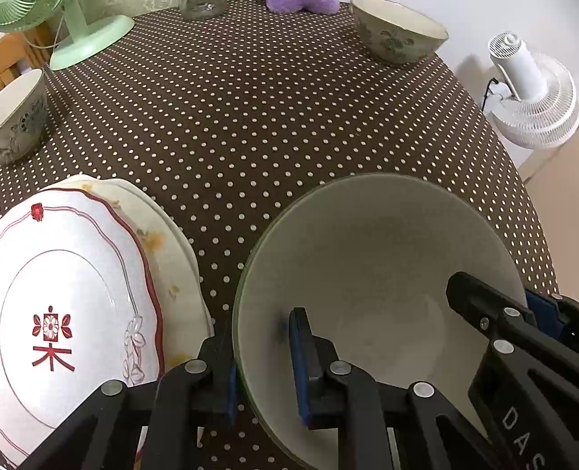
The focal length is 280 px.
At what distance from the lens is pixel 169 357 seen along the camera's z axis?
0.323 feet

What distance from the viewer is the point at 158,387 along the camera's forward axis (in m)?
0.063

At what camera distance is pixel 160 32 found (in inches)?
11.92

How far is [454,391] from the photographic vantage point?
0.331 feet

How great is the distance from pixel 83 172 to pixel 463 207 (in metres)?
0.273

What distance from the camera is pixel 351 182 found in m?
0.112

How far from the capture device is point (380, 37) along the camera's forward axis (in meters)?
0.236

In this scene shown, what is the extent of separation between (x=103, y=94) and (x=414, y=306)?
0.357 m

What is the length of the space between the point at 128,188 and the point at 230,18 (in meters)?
0.361

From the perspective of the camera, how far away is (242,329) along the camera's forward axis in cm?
8.3

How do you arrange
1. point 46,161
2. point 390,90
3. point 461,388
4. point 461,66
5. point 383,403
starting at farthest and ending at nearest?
point 461,66, point 390,90, point 46,161, point 461,388, point 383,403

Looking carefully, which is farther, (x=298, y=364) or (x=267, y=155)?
(x=267, y=155)

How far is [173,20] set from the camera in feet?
1.067

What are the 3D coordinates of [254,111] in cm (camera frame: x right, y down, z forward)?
(-2.9, -10.8, 22.3)

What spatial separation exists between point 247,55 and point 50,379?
1.159 ft

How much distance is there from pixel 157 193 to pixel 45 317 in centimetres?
11.8

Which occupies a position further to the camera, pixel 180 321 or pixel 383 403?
pixel 180 321

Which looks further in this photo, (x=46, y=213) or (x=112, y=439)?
(x=46, y=213)

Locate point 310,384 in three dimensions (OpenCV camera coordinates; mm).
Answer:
(7, 43, 72)

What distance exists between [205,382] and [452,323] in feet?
0.401

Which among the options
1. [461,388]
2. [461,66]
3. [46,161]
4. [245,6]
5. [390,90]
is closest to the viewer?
[461,388]

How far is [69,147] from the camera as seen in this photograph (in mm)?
198

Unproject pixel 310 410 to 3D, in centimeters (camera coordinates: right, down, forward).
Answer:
(0.7, 4.8, 6.4)
